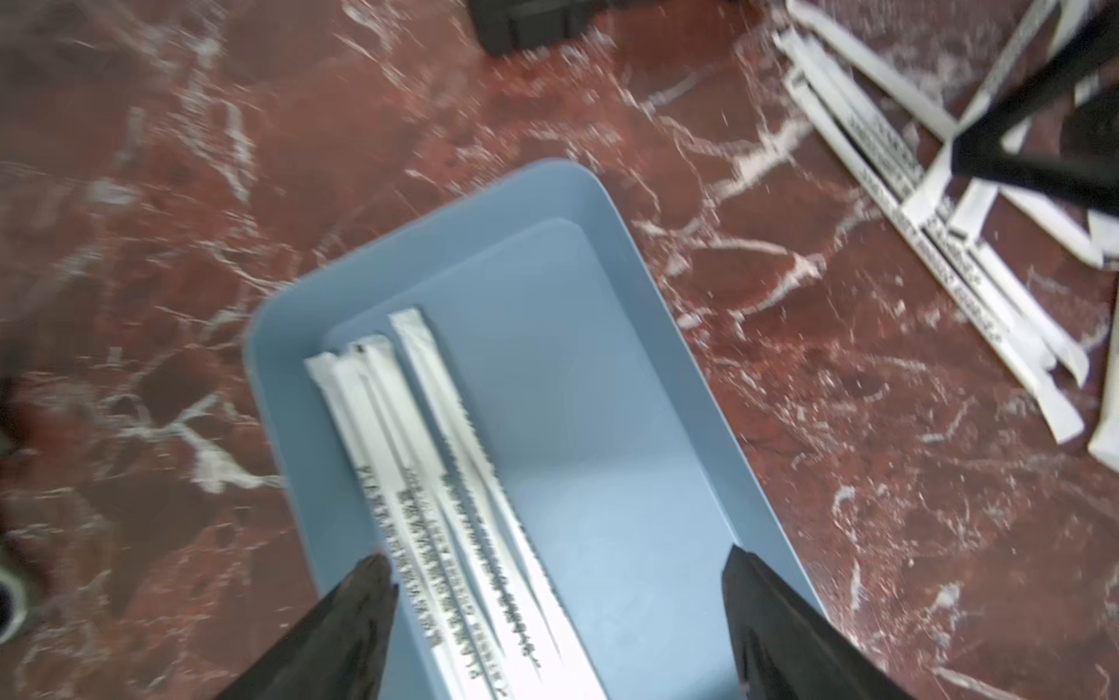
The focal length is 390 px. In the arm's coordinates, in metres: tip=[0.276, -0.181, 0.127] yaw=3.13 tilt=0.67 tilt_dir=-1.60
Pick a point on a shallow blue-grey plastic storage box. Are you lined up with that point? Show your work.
Shallow blue-grey plastic storage box: at (623, 470)
Spot straight below the gripper: (556, 499)
Offset right in the picture ≈ 0.035 m
Offset up in the picture ≈ 0.012 m
Picture right, in the arm's axes = (cos(yaw), sin(yaw)) = (cos(3.13), sin(3.13)) = (-1.000, 0.012)
Picture up, in the arm's axes = (-sin(yaw), cos(yaw)) = (-0.012, -1.000)
Move = offset right · picture right + offset up · picture up = 0.035 · (-1.000, 0.012) + 0.012 · (-0.012, -1.000) = (-0.035, -0.012) m
New position = tip + move = (0.276, -0.181) + (-0.035, -0.012) = (0.241, -0.193) m
Length of the move = √((-0.035)² + (-0.012)²) = 0.037 m
Lined up (within 0.02 m)? 0.037 ≥ 0.02, so no
